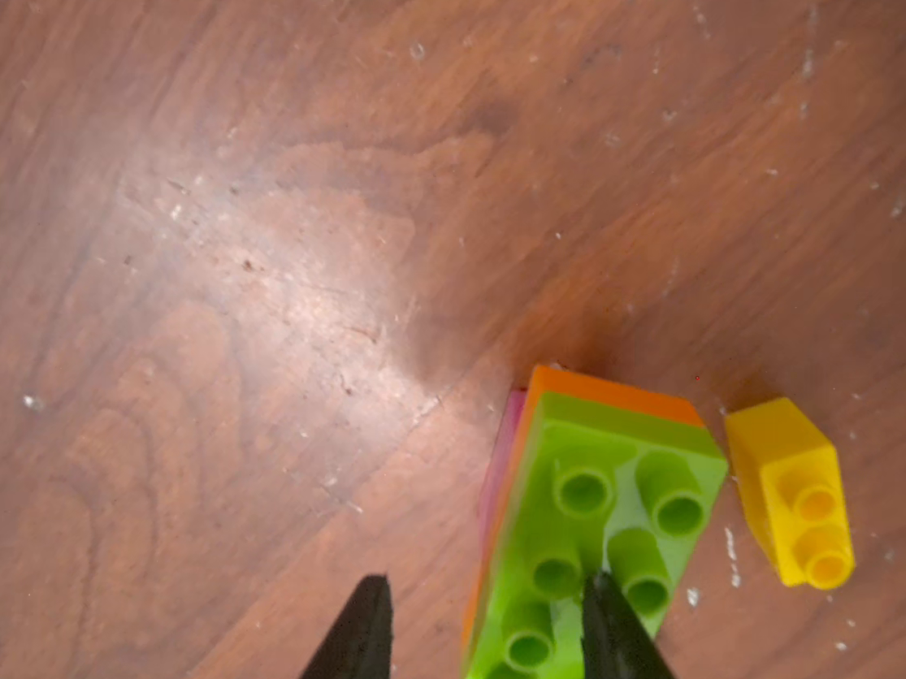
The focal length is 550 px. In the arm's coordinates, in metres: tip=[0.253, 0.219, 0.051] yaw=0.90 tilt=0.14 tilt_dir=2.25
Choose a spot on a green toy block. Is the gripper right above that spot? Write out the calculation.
Green toy block: at (598, 494)
Spot straight below the gripper: (494, 595)
Offset right in the picture ≈ 0.017 m
Offset up in the picture ≈ 0.020 m
Picture right, in the arm's axes = (cos(yaw), sin(yaw)) = (cos(0.90), sin(0.90)) = (0.622, 0.783)
Picture up, in the arm's axes = (-sin(yaw), cos(yaw)) = (-0.783, 0.622)
Move = offset right · picture right + offset up · picture up = 0.017 · (0.622, 0.783) + 0.020 · (-0.783, 0.622) = (-0.005, 0.026) m
New position = tip + move = (0.253, 0.219) + (-0.005, 0.026) = (0.248, 0.245) m
Distance to move = √((-0.005)² + 0.026²) = 0.026 m
Lined up (within 0.02 m)? 0.026 ≥ 0.02, so no
